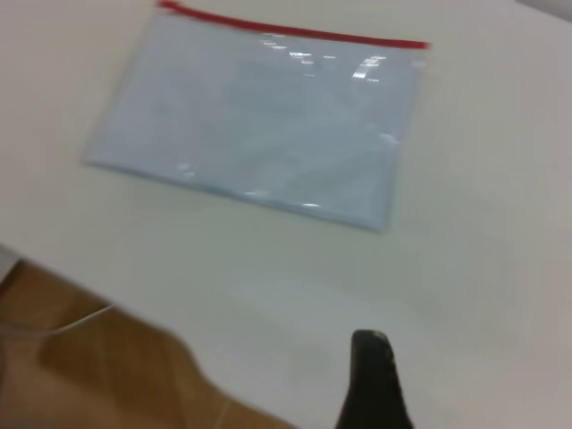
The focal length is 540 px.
> Checking: how far is the bag near [259, 125] from point [558, 195]?
31.6 cm
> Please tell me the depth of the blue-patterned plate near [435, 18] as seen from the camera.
blue-patterned plate not found
> What's the camera-distance offset of point [131, 160] beyond point [418, 352]?
7.8 cm
> Point [238, 240] and point [243, 60]: distance?
22.6 cm
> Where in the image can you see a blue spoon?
not in the image
